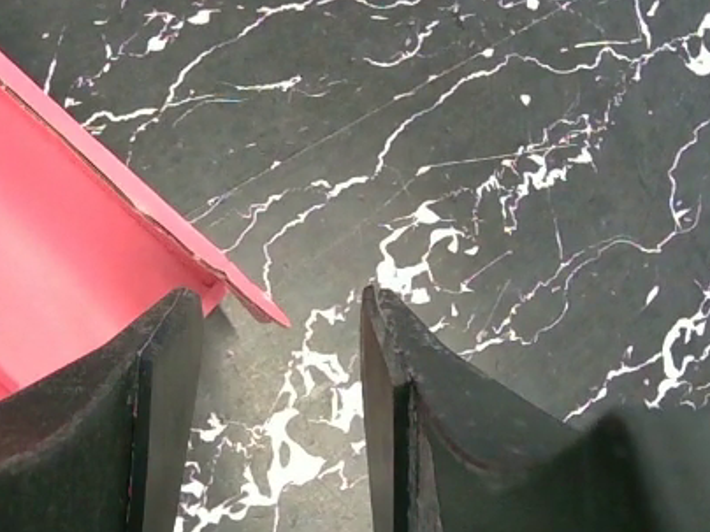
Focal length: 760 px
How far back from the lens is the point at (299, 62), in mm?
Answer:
315 millimetres.
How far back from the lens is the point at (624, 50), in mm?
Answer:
359 millimetres.
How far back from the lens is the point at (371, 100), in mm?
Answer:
321 millimetres.
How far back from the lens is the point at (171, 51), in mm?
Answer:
302 millimetres.
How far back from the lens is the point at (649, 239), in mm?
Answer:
346 millimetres.
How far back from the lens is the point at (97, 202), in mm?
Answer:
283 millimetres.
